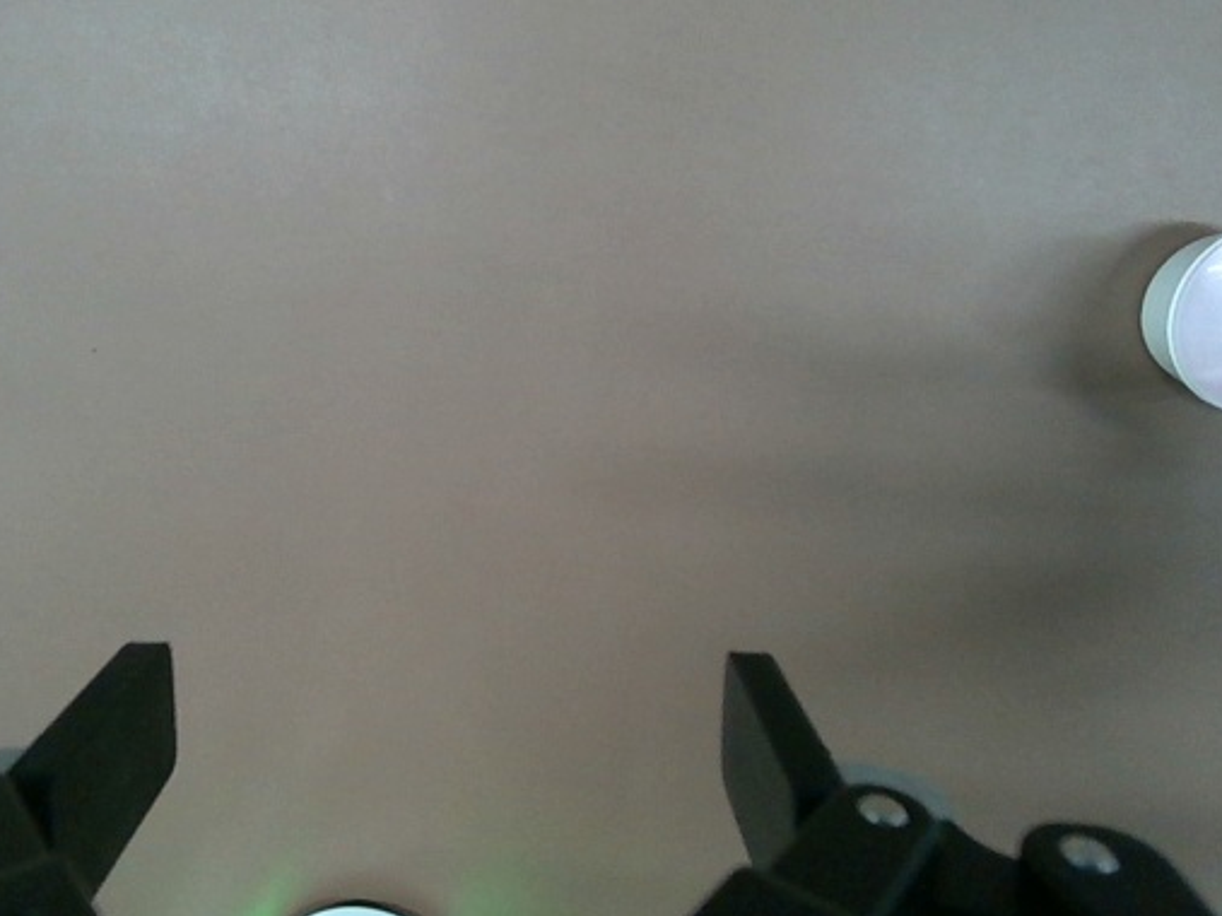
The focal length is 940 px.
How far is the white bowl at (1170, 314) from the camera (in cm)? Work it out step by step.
Real size ≈ 10.2 cm
Edges: (1206, 239), (1206, 403)
Apparent size = 403 - 239 = 164 px
Distance from the camera = focal length × real size / apparent size = 940 × 10.2 / 164 = 58.5 cm
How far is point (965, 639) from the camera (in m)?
0.648
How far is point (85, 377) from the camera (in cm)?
62.9
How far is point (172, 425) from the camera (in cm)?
63.4
